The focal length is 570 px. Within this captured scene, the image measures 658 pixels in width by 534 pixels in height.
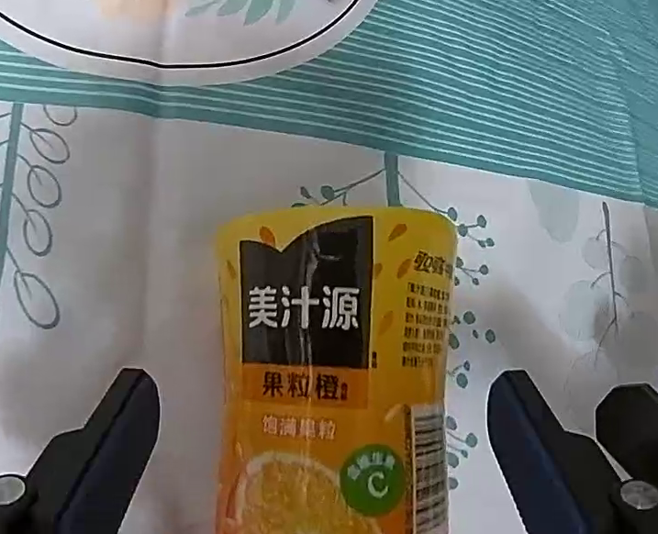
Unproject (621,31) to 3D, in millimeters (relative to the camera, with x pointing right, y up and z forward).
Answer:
(185, 144, 297)

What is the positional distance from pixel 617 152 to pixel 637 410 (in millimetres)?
195

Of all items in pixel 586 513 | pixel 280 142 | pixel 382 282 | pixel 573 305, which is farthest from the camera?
pixel 573 305

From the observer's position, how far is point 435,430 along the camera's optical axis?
0.12m

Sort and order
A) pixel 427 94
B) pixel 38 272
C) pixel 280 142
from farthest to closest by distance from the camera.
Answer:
1. pixel 427 94
2. pixel 280 142
3. pixel 38 272

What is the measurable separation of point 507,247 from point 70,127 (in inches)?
6.52

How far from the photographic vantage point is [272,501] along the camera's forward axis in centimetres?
11.2

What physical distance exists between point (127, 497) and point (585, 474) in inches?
3.20

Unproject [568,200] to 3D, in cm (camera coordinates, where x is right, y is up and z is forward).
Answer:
(11.0, 2.9, 24.1)

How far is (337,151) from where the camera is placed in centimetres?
18.9

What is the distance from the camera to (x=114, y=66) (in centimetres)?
15.8

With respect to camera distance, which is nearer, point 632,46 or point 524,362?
point 524,362

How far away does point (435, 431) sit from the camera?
0.407 ft

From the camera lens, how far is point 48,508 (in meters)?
0.07

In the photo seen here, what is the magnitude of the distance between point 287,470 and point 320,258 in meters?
0.04

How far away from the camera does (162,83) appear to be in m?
0.16

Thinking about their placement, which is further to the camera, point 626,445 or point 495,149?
point 495,149

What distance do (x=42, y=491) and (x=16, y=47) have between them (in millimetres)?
133

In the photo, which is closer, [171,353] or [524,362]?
[171,353]

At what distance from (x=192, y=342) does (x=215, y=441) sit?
0.03 metres

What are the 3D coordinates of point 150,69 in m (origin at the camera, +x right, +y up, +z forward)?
(-0.056, 0.061, 0.163)

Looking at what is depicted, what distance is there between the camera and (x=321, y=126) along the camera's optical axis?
7.39 inches

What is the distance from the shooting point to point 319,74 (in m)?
0.19
